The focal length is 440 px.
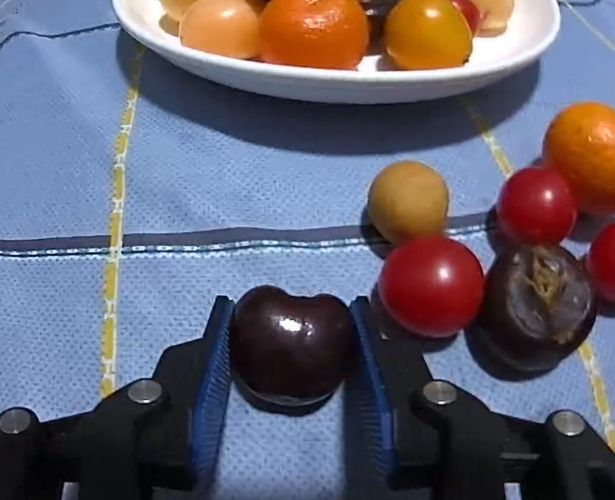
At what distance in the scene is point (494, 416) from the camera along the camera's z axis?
0.240 ft

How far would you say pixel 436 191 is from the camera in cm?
13.2

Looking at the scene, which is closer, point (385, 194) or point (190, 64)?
point (385, 194)

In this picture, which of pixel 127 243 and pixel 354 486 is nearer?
pixel 354 486

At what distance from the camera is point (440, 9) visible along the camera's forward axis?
156 millimetres

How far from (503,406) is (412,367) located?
2.01 inches

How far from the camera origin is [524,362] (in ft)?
0.367

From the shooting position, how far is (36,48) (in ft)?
0.704

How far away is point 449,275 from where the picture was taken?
11.5 cm

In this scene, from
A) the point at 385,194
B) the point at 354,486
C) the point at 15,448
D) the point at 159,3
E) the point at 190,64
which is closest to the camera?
the point at 15,448

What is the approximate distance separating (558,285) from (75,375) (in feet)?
0.497

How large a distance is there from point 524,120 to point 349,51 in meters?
0.094

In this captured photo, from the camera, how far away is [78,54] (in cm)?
21.0

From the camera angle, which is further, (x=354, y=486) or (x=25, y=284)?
(x=25, y=284)

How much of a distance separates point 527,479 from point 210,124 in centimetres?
16.7

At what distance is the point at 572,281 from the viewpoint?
0.115 m

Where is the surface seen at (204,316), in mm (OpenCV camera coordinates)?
(-32, 21, 133)

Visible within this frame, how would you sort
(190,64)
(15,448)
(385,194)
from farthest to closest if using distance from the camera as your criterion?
(190,64) > (385,194) > (15,448)

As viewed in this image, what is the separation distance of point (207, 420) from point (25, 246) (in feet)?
0.373

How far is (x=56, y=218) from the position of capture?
15.1 cm

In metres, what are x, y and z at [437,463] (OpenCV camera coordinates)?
(0.023, 0.038, 0.068)

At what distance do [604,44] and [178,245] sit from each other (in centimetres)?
30.3

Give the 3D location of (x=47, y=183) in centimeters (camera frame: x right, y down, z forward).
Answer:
(-11.0, -2.6, 15.9)
